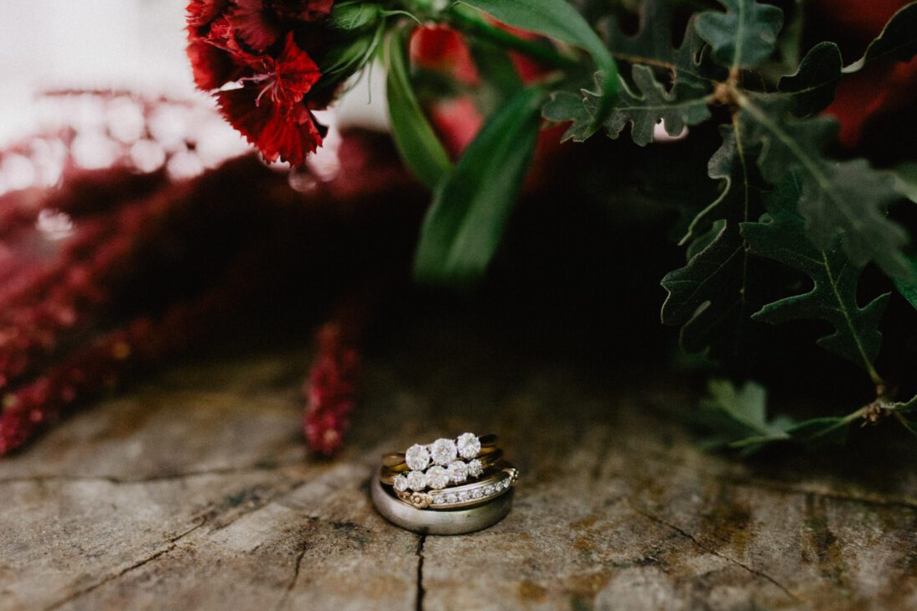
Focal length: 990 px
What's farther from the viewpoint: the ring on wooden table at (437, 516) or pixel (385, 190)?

Pixel (385, 190).

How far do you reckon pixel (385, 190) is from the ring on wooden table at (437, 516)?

About 0.078 meters.

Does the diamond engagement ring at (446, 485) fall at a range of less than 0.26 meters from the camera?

Yes.

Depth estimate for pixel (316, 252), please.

About 0.209 meters.

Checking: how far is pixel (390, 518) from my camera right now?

About 0.143 meters.

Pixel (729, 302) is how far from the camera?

About 0.137 meters.

